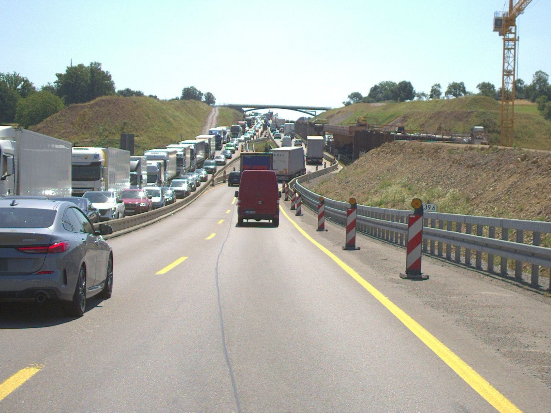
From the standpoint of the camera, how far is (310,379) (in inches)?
388

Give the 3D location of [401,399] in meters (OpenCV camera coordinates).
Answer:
(0.95, 1.45, 8.93)

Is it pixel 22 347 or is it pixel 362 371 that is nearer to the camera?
pixel 362 371

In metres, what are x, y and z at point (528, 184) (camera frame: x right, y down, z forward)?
(12.37, -1.08, 57.68)

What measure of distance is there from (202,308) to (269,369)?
5708 mm

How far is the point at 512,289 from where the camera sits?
20.7 metres

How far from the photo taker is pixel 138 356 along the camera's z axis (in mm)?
11094

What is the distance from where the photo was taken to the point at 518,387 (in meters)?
9.66

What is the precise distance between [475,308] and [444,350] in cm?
481

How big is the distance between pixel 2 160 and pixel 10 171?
6.78 feet

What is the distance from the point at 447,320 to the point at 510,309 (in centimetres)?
206

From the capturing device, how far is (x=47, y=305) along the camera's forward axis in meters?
12.7

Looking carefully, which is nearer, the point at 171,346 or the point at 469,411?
the point at 469,411

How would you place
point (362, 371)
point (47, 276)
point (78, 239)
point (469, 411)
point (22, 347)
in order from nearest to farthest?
point (469, 411)
point (362, 371)
point (22, 347)
point (47, 276)
point (78, 239)

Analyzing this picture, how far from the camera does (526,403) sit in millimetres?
8909

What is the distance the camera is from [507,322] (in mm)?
14882

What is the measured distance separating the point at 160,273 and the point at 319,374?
13.4 meters

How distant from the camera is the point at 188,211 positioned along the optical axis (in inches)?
3019

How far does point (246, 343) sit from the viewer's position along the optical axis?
40.6ft

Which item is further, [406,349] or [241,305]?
[241,305]

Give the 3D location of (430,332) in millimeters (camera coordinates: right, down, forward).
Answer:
(1768, 1434, 13473)

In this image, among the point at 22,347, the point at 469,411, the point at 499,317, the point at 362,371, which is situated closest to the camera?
the point at 469,411

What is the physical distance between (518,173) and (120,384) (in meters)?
55.0
